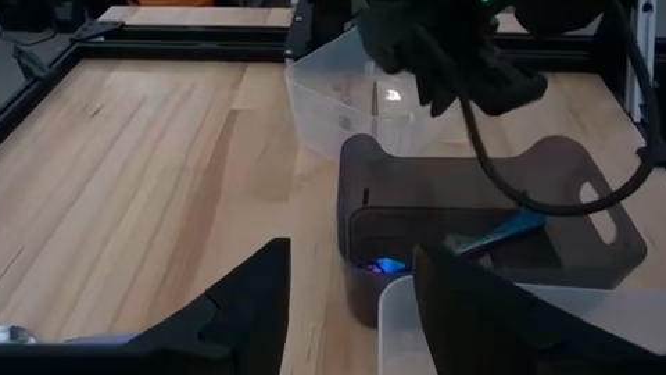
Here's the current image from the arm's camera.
1. From this vantage point, how far off is point 40,157? No need to be exact. Tell me briefly.
Depth: 19 inches.
2. Given 6 inches, is point 208,306 nearer the camera than that? True or false?
True.
3. From the camera, how far is point 473,0? No need to be exact. Tell me briefly.
Point 473,0 sits about 13 inches away.
4. depth of point 58,284
No need to be exact. Tell me briefly.
Roughly 14 inches.
5. Check if point 580,252 is closer to camera than point 315,115. True or false?
True.
6. Give an estimate of the distance between point 304,302 and point 40,157. No need to be exact. Tell me briefly.
~14 inches
7. In this image, is point 304,302 over 10 inches away from the camera? True or false?
True.
